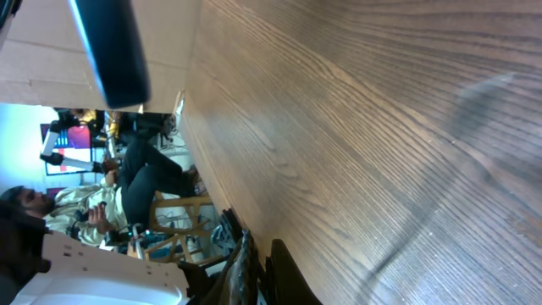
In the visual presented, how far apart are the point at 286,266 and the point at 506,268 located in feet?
0.767

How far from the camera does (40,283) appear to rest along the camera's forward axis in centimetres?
24.3

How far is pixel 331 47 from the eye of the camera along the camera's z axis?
0.347 m

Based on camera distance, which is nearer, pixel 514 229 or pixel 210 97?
pixel 514 229

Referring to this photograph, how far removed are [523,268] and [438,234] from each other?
2.33 inches

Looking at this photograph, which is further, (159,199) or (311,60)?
(159,199)

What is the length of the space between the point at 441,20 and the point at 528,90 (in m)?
0.091

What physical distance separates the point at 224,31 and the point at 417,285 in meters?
0.562

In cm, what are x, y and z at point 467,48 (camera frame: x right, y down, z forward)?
(16.5, -8.5, 22.6)

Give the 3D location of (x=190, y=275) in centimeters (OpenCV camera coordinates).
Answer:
(-11.4, 18.1, 39.8)

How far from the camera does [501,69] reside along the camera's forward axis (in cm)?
20.8

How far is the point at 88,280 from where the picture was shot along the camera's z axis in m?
0.276

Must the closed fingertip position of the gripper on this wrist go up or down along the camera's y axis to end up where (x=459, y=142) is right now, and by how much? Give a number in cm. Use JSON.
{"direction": "up", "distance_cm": 4.2}

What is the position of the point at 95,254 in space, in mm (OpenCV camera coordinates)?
(-194, 116, 304)

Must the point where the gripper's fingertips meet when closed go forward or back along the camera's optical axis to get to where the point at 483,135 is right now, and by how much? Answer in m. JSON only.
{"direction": "forward", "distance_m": 0.123}

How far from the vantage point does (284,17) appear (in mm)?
422

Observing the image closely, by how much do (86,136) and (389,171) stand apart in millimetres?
2629

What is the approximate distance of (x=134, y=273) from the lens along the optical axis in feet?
1.070

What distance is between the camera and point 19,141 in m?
2.716

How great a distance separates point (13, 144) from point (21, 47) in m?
2.921

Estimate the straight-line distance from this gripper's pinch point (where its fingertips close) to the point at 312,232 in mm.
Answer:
310

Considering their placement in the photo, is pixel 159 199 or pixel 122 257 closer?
pixel 122 257

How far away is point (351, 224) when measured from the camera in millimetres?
332

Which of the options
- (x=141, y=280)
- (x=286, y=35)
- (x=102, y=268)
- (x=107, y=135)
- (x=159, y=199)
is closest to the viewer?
(x=102, y=268)

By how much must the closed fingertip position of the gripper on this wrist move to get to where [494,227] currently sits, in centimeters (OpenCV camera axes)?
(17.9, 2.6, 12.1)

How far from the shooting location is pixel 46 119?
2734 mm

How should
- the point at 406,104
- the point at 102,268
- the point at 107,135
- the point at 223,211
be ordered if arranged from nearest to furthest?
the point at 406,104 < the point at 102,268 < the point at 223,211 < the point at 107,135
